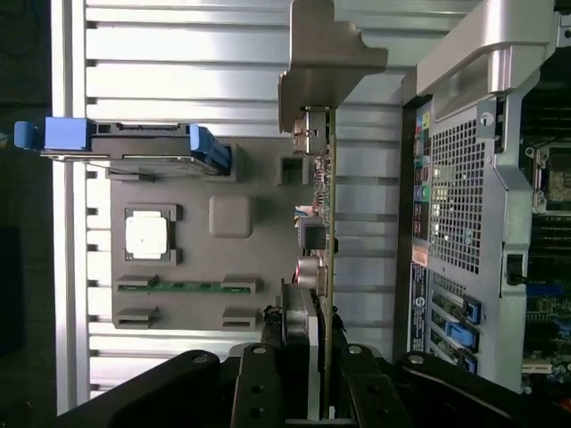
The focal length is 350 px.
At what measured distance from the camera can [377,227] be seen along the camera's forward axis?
1.248ft

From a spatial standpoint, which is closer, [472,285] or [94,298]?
[472,285]

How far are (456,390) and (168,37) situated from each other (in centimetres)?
40.7

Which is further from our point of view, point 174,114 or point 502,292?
point 174,114

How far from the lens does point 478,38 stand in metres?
0.22

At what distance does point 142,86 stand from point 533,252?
1.480 feet

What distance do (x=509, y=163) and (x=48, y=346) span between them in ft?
4.94

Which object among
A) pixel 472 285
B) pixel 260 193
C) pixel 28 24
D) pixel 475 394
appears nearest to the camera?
pixel 475 394

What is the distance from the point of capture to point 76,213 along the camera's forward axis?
0.38m

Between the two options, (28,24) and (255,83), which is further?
(28,24)

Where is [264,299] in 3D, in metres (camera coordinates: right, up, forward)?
(-0.022, -0.087, 0.379)

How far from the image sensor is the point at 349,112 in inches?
14.72

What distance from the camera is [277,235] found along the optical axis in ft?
1.24

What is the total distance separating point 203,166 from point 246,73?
0.16 metres

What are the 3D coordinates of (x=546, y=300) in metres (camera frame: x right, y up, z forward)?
(0.277, -0.088, 0.368)

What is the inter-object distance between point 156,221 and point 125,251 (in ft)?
0.15

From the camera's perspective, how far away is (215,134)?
37.7 cm

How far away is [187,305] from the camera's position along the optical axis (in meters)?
0.38

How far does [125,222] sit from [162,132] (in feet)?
0.57

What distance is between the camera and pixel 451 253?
11.08 inches

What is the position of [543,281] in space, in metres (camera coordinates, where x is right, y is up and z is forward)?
(0.273, -0.067, 0.366)

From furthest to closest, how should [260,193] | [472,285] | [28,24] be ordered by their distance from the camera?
[28,24], [260,193], [472,285]

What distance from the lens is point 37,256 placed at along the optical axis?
123.4cm
